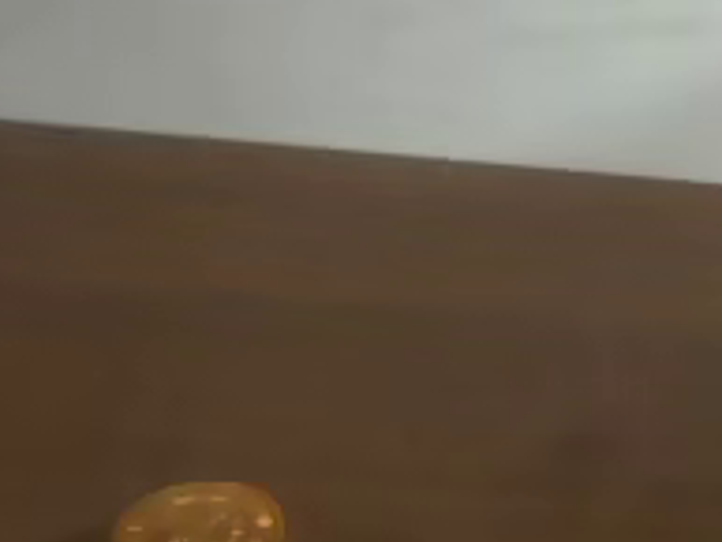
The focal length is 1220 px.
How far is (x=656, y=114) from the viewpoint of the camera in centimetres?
60.8

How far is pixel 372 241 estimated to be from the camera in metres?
0.553

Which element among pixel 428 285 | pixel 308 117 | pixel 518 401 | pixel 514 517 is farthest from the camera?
pixel 308 117

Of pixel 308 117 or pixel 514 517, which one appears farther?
pixel 308 117

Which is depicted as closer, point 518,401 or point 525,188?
point 518,401

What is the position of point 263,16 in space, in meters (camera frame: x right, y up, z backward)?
(-0.042, 0.121, -0.617)

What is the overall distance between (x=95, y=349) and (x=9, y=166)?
0.167 metres

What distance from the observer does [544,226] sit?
1.862 feet

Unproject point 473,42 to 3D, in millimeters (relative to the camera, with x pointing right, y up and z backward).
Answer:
(56, 112, -606)

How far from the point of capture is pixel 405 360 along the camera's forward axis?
0.465 metres

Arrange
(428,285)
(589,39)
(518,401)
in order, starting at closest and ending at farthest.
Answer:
1. (518,401)
2. (428,285)
3. (589,39)

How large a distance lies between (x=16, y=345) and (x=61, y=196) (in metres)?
0.122

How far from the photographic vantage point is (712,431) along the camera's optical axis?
0.422m

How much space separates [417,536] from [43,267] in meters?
0.219

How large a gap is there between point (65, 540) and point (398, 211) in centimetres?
24.7

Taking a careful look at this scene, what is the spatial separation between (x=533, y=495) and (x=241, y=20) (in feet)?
1.037

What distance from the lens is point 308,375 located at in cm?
45.8

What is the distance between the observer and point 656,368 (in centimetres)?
46.1

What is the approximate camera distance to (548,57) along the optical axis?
0.604 metres

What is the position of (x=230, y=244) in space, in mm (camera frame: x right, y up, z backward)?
(-51, 11, -547)

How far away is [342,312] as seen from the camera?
0.499 meters

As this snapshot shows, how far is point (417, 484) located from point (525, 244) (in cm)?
18.1
